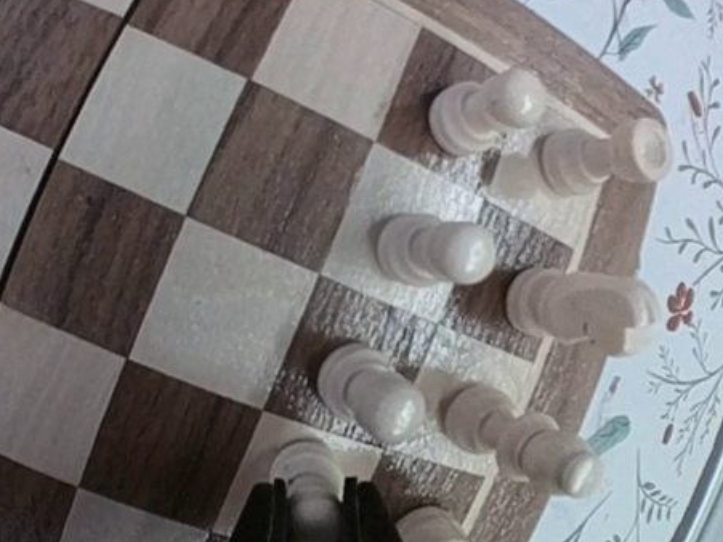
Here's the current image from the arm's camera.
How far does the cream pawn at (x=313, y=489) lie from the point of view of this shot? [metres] approx. 0.094 m
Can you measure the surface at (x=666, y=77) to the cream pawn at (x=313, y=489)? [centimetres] approx. 18.7 cm
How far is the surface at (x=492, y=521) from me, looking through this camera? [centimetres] approx. 13.1 cm
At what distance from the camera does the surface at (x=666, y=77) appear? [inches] approx. 7.0 in
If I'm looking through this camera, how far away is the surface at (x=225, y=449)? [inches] approx. 4.2 in
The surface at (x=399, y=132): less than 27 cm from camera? yes
